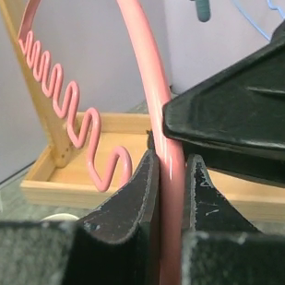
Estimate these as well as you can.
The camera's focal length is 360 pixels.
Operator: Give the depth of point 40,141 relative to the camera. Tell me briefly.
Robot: Looks like 849 mm.
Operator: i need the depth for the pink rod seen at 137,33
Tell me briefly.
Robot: Close to 158 mm.
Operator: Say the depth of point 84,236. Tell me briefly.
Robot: Close to 40 mm.
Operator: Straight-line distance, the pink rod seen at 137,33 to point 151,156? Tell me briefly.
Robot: Estimated: 59 mm.
